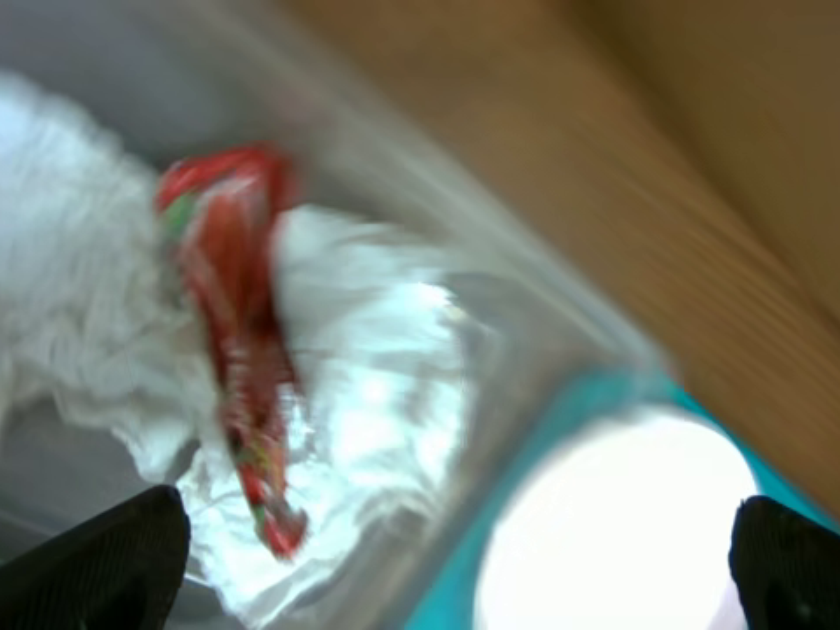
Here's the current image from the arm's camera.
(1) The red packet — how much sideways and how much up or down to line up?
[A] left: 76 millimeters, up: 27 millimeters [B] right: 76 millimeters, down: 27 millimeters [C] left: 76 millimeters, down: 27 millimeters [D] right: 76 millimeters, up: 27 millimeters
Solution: [A]
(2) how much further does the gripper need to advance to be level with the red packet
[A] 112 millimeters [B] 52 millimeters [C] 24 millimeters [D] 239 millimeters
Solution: [A]
